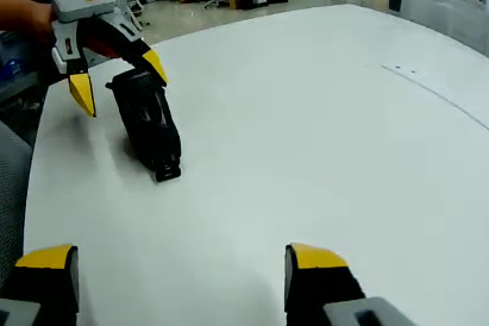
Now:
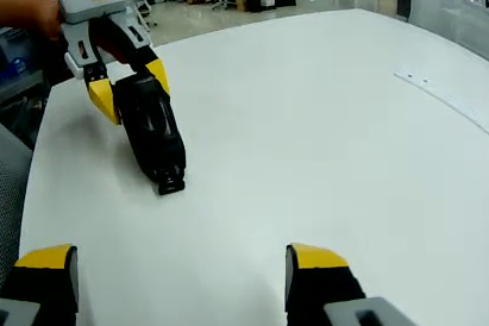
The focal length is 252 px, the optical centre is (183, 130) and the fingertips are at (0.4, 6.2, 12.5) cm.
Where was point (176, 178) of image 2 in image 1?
[173, 164]
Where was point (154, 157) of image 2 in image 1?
[150, 146]
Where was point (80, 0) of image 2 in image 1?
[73, 0]
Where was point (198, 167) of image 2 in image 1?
[193, 155]
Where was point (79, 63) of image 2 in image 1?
[63, 58]
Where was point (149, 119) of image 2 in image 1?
[146, 110]
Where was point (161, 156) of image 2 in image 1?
[157, 145]
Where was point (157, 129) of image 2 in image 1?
[153, 119]
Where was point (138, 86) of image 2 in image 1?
[135, 80]
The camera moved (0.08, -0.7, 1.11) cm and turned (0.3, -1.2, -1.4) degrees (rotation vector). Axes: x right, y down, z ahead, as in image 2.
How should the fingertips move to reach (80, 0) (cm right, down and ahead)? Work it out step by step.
Match in image 1: (73, 0)
Lens distortion: too large to triangulate
Estimated depth ≈ 21.9 cm
Right of the camera ≈ -10.6 cm
Down from the camera ≈ -13.3 cm
Offset = (right, down, depth) - fingertips = (-10.6, -13.3, 21.9) - (0.4, 6.2, 12.5) = (-11.0, -19.5, 9.4) cm
Between the fingers? no
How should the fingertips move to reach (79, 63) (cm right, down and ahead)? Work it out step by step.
Match in image 1: (63, 58)
Lens distortion: too large to triangulate
Estimated depth ≈ 24.1 cm
Right of the camera ≈ -10.9 cm
Down from the camera ≈ -7.0 cm
Offset = (right, down, depth) - fingertips = (-10.9, -7.0, 24.1) - (0.4, 6.2, 12.5) = (-11.3, -13.2, 11.6) cm
Between the fingers? no
